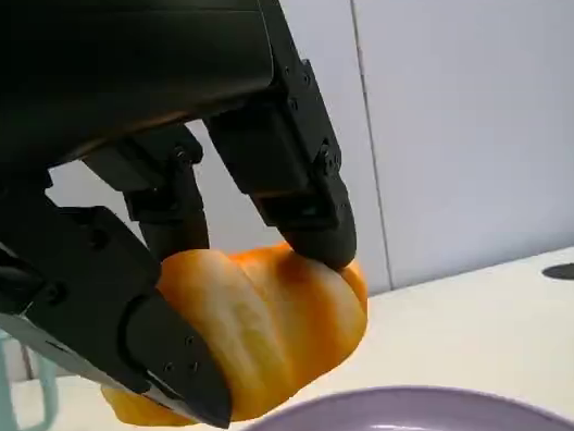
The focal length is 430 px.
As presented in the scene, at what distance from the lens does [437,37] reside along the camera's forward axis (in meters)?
0.466

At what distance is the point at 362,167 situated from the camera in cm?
46.4

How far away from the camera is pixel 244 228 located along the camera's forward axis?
453 mm

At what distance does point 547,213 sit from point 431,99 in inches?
8.14

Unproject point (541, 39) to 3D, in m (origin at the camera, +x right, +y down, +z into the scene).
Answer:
(0.300, -0.208, 0.498)

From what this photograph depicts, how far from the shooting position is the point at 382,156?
1.529 feet

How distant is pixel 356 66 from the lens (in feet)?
1.471

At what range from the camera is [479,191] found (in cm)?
49.7

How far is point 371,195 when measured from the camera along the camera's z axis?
0.467 metres

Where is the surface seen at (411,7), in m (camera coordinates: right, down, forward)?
(0.134, -0.226, 0.454)

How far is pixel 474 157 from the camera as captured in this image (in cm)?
49.1

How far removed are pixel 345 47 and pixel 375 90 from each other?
0.056 metres

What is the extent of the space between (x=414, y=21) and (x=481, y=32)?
0.276ft

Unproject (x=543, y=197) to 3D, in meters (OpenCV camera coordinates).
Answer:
(0.308, -0.022, 0.518)

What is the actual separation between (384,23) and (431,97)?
0.096 m

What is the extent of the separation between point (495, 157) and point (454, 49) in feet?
0.435

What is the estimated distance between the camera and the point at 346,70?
17.58 inches

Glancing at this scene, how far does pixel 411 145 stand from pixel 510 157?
130 millimetres
